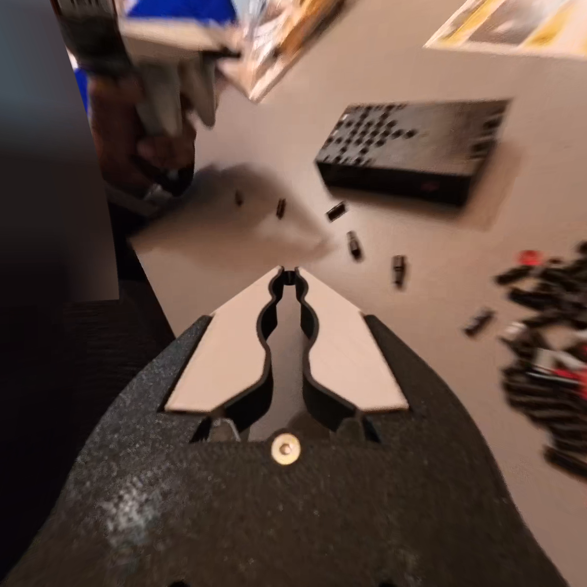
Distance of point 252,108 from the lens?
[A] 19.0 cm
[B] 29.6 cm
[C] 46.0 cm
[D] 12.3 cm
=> B
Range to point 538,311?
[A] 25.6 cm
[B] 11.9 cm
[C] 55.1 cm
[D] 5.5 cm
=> B
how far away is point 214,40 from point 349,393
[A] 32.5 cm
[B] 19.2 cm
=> B
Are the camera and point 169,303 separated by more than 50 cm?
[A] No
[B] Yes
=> A
